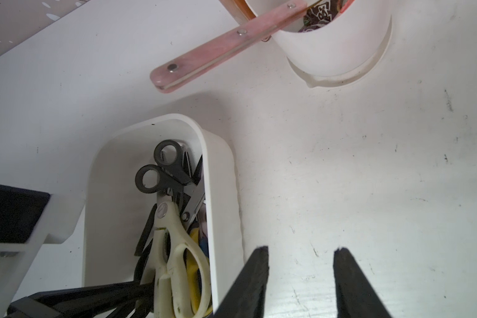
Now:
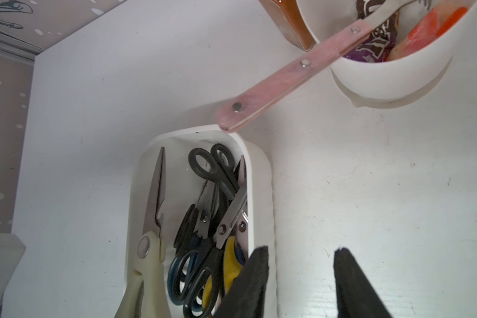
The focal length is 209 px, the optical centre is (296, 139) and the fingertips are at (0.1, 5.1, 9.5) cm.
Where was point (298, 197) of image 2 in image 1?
[262, 180]
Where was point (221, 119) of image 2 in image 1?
[157, 78]
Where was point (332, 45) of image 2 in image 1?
[269, 17]
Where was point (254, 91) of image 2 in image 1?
[190, 55]
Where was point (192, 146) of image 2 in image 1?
[149, 143]
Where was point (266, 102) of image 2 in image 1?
[203, 64]
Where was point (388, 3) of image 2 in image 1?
out of view
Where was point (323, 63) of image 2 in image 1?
[260, 32]
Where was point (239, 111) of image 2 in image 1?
[174, 71]
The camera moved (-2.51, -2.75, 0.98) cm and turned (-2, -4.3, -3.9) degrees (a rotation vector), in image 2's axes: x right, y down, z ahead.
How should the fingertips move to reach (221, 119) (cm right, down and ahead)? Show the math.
Match in image 1: (157, 78)
Lens distortion: small
Corrected for the turn = (157, 78) rotated by (2, 4.3, 3.9) degrees = (182, 64)
Disparity in y = 64 - 119 = -55 px
Pixels from centre = 64 - 139 = -75 px
Depth = (focal length * move down - pixels from centre * move ahead) / disparity = (209 * (-2.75) - (-75) * 0.98) / (-55) = (-574.75 - (-73.5)) / (-55) = -501.25 / (-55) = 9.1 cm
Right of the camera = (x - centre x) * depth / focal length = (221 - 296) * 9.1 / 209 = -3.3 cm
Down from the camera = (y - centre y) * depth / focal length = (119 - 139) * 9.1 / 209 = -0.9 cm
Offset = (right, down, depth) - fingertips = (-3.3, -0.9, 9.1) - (0.1, 5.1, 9.5) = (-3.4, -6.0, -0.4) cm
Between the fingers? no
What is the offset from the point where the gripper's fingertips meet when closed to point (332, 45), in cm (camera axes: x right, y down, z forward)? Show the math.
Match in image 1: (269, 17)
Lens distortion: small
Corrected for the turn = (269, 17) rotated by (2, 4.3, 3.9) degrees = (293, 7)
Disparity in x = 293 - 332 = -39 px
Pixels from centre = 293 - 296 = -3 px
Depth = (focal length * move right - pixels from centre * move ahead) / disparity = (209 * (-2.51) - (-3) * 0.98) / (-39) = (-524.59 - (-2.94)) / (-39) = -521.65 / (-39) = 13.4 cm
Right of the camera ≈ 2.4 cm
Down from the camera ≈ -5.6 cm
Offset = (right, down, depth) - fingertips = (2.4, -5.6, 13.4) - (0.1, 5.1, 9.5) = (2.3, -10.7, 3.9) cm
Between the fingers? no
